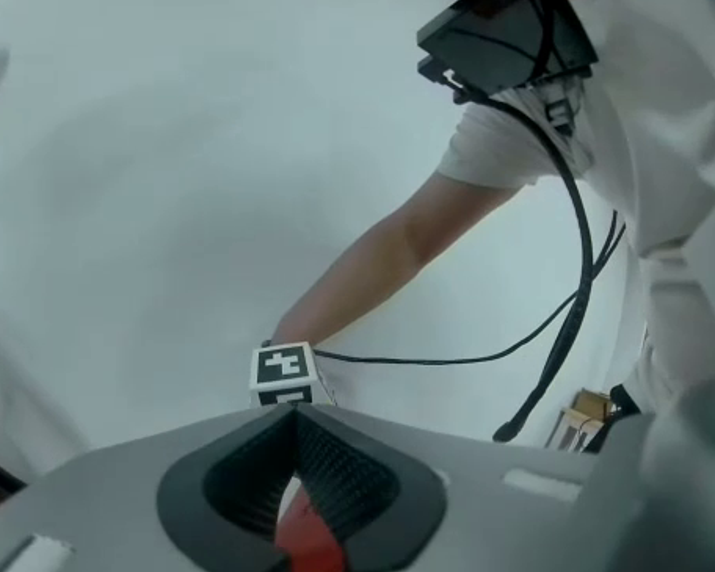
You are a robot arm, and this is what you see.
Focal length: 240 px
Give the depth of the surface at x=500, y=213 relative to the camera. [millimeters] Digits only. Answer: 585
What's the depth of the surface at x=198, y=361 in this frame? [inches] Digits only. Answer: 11.6
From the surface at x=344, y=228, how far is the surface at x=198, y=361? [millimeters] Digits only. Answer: 320
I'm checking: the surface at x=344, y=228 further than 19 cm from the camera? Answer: Yes.
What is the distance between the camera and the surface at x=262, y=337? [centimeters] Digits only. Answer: 34.2
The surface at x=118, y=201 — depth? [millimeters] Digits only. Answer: 225
